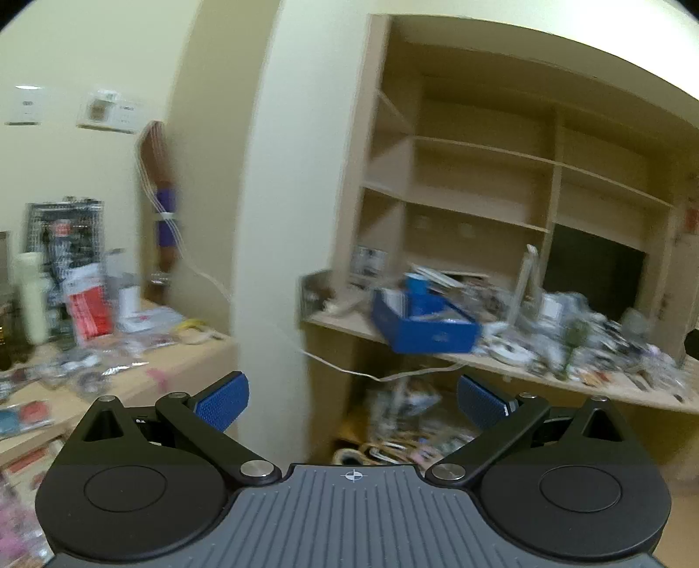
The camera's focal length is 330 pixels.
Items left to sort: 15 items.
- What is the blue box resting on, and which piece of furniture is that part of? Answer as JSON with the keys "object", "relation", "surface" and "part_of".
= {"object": "blue box", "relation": "on", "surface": "desk surface", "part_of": "wooden shelving unit"}
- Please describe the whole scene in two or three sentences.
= A black gripper with blue pads on its fingers is in the foreground of a room with pale walls. Cluttered surfaces stand on the left and right, and the right one is part of a tall shelving unit with mostly empty upper shelves. A white cable hangs down from the wall and runs across the middle of the view.
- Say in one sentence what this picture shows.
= It shows a gripper held up in an indoor room with cluttered work surfaces and a built-in wooden shelving unit.
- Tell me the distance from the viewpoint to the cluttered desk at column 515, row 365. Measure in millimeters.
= 849
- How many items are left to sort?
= There are 15 items left to sort.
